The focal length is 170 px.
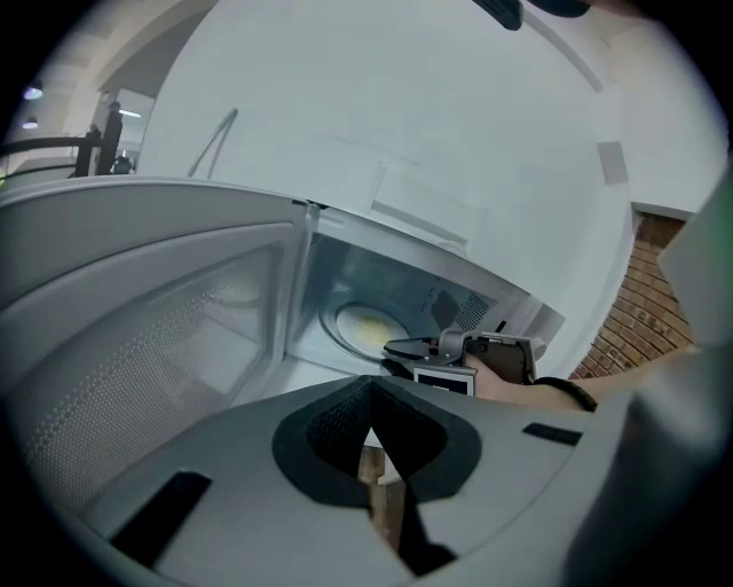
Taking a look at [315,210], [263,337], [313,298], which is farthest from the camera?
[313,298]

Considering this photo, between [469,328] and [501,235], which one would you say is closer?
[469,328]

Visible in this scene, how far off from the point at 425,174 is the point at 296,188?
0.378 m

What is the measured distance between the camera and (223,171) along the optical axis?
0.408 m

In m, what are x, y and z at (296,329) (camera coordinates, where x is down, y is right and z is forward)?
(0.060, -0.116, 0.265)

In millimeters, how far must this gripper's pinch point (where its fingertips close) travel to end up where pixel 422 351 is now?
127

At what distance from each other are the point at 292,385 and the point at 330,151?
574mm

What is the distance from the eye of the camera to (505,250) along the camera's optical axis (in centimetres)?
48.8

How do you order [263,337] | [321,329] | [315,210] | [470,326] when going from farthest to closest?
[321,329] > [470,326] > [263,337] > [315,210]

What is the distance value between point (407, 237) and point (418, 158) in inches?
15.95

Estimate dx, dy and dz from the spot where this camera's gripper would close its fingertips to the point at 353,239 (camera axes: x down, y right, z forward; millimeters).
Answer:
(-114, -24, 79)

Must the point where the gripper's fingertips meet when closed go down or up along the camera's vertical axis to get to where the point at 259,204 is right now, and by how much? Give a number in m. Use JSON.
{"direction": "up", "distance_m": 0.107}

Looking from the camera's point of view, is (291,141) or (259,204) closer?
(259,204)

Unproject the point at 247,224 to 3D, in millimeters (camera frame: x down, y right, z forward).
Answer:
(-41, -71, 87)

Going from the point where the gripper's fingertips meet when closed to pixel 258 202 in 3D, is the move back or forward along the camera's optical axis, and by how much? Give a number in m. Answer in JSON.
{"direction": "back", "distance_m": 0.023}

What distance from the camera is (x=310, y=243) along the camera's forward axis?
194 millimetres

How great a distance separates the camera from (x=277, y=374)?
238 millimetres

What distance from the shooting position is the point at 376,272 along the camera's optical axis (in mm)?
479

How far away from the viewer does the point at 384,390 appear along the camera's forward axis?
89 mm

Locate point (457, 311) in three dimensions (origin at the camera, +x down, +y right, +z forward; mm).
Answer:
(37, 177, 318)

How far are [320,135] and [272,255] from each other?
49.1 cm

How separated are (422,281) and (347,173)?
0.375 metres

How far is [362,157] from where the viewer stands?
415 mm

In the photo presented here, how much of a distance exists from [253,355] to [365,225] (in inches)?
8.40

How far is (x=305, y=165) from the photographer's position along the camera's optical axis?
0.422m

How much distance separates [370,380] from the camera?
0.099 m

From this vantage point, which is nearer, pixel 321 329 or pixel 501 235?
pixel 321 329
